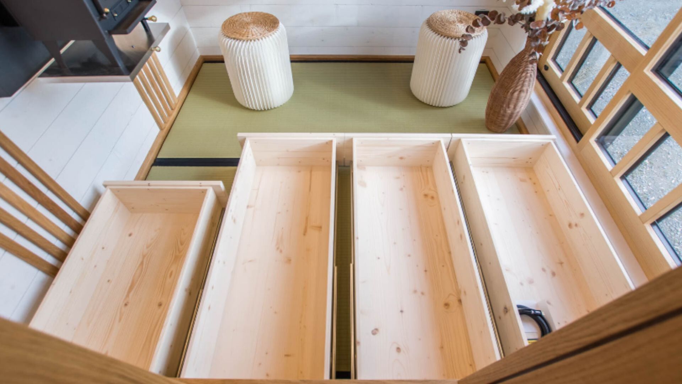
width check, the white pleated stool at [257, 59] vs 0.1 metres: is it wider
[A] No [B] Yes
B
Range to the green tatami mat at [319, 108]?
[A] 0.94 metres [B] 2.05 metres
B
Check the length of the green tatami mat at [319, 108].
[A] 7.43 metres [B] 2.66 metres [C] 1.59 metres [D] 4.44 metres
C
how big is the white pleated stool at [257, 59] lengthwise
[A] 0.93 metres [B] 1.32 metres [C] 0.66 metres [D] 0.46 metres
D
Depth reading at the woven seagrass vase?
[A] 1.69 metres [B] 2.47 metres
A
